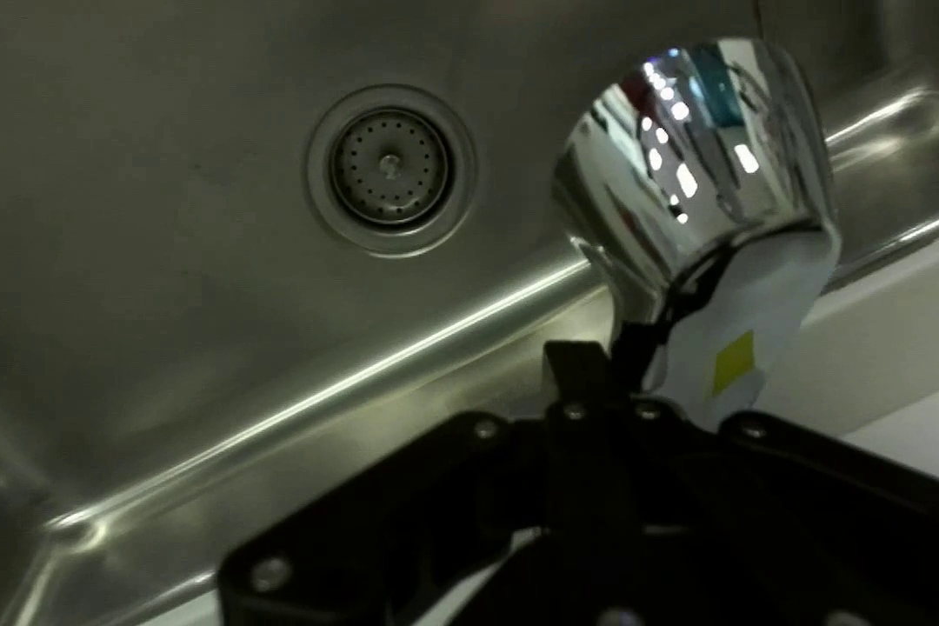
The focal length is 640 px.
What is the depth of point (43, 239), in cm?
41.0
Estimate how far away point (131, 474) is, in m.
0.471
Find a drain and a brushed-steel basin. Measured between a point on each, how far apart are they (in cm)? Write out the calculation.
Drain: pixel (388, 170), depth ~ 42.9 cm
Brushed-steel basin: pixel (171, 357), depth ~ 46.1 cm
Gap across the image ~ 20.5 cm
Depth gap = 46.1 - 42.9 = 3.2 cm
Total distance = sqrt(gap across the image**2 + depth gap**2) = sqrt(20.5**2 + 3.2**2) = 20.7 cm
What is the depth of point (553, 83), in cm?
41.9
